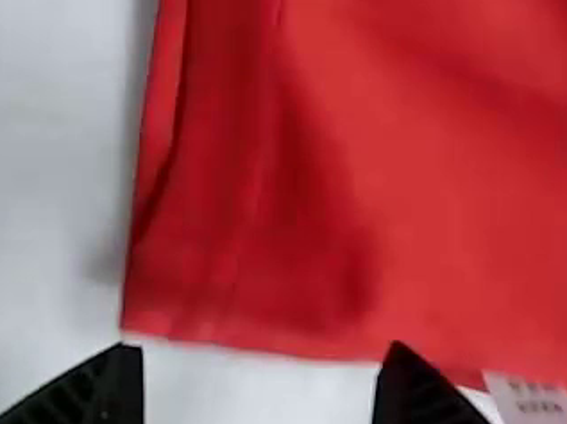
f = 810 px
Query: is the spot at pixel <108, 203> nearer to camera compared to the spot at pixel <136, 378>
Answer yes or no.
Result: no
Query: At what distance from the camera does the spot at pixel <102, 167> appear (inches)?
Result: 6.1 in
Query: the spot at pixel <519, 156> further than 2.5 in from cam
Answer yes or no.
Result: yes
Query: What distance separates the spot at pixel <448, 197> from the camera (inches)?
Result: 6.1 in
